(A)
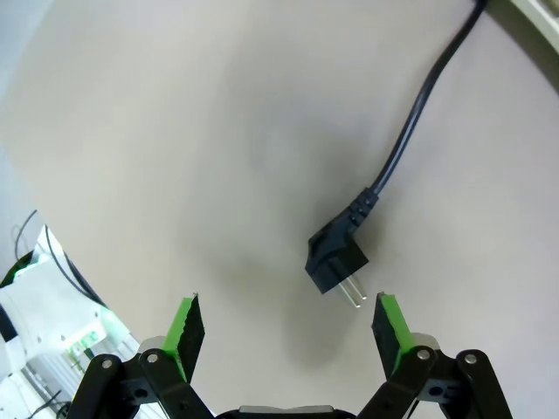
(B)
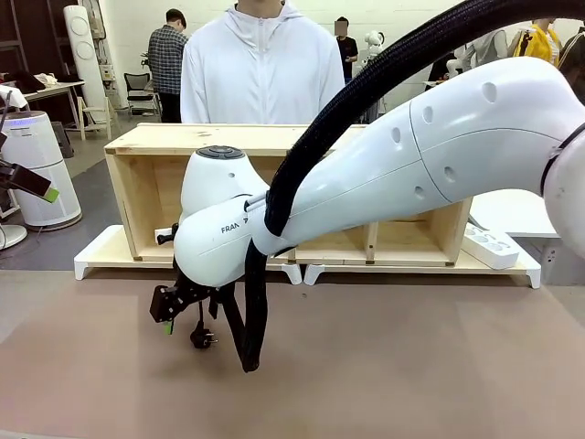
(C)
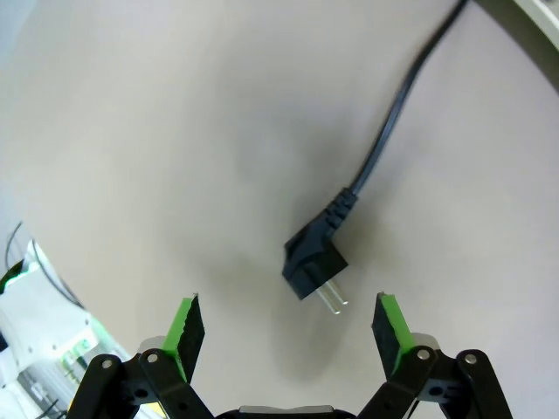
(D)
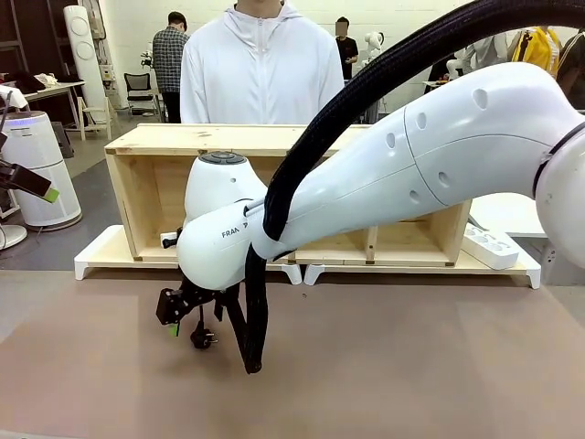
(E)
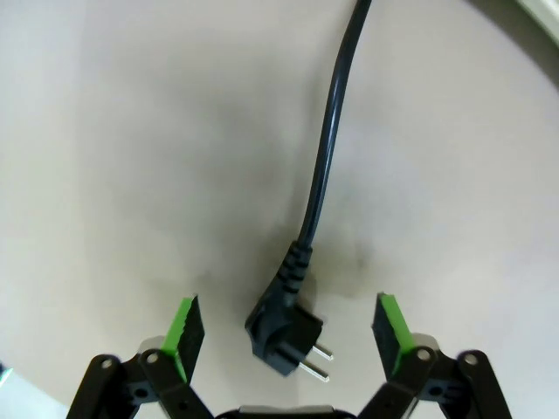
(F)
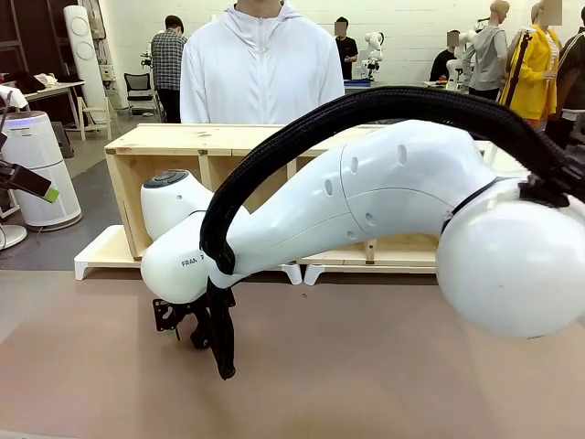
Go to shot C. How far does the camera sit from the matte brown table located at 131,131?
About 8.4in from the camera.
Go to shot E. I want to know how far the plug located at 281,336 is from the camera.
Depth: 5.6in.
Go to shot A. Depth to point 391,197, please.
It's roughly 7.8in from the lens.
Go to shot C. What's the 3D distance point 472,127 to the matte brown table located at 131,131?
Roughly 9.3in in a straight line.
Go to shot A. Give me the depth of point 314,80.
The camera is 7.7in from point 314,80.
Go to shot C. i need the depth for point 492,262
Depth: 7.1in.
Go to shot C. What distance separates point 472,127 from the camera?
Somewhere near 6.7in.
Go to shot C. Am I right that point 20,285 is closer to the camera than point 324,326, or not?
No.
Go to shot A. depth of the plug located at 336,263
7.2in, roughly.
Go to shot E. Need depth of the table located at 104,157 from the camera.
I'd say 5.8in.
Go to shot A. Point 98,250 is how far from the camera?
Maybe 10.0in.
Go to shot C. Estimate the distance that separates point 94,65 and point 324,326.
Roughly 10.8in.
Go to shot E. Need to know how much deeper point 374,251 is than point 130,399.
The gap is 2.9in.
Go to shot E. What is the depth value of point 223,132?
5.7in from the camera.
